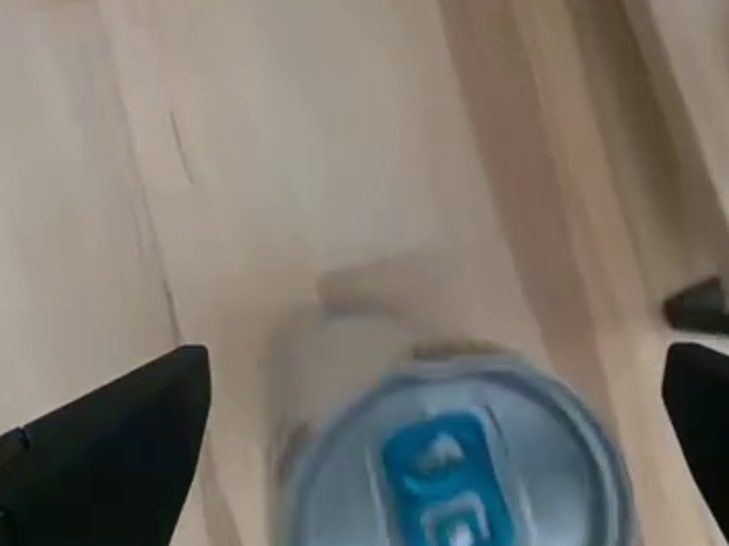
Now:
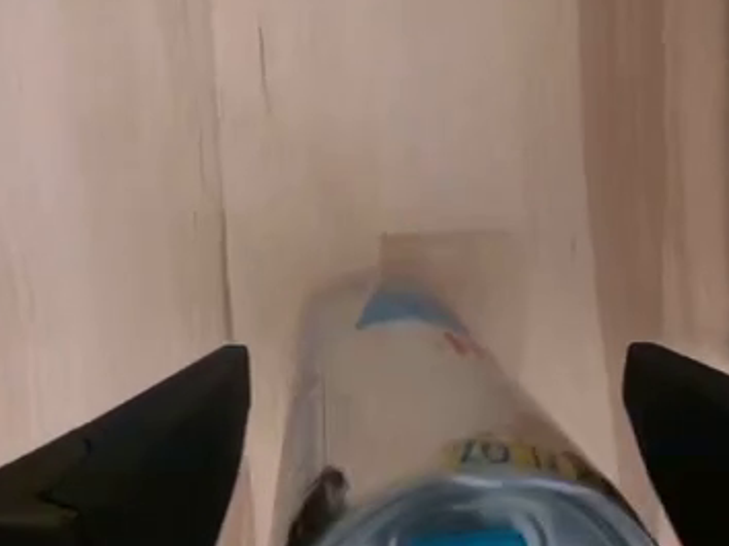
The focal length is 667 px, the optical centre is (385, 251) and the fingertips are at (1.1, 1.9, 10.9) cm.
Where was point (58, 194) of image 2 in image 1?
[7, 298]
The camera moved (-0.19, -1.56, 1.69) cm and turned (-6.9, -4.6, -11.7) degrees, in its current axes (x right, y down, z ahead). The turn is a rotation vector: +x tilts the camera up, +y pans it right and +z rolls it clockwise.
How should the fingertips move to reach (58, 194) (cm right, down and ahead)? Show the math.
In image 1: (7, 298)
Lens distortion: small
Without the rotation = (7, 298) rotated by (6.9, 4.6, 11.7) degrees = (79, 148)
Disparity in y = 148 - 194 = -46 px
Pixels from centre = 148 - 251 = -103 px
Depth = (focal length * move down - pixels from centre * move ahead) / disparity = (667 * (-1.56) - (-103) * 1.69) / (-46) = (-1040.52 - (-174.07)) / (-46) = -866.45 / (-46) = 18.8 cm
Right of the camera = (x - centre x) * depth / focal length = (58 - 385) * 18.8 / 667 = -9.2 cm
Down from the camera = (y - centre y) * depth / focal length = (194 - 251) * 18.8 / 667 = -1.6 cm
Offset = (right, down, depth) - fingertips = (-9.2, -1.6, 18.8) - (1.1, 1.9, 10.9) = (-10.3, -3.5, 7.9) cm
Would closing now pinch that exact spot? no
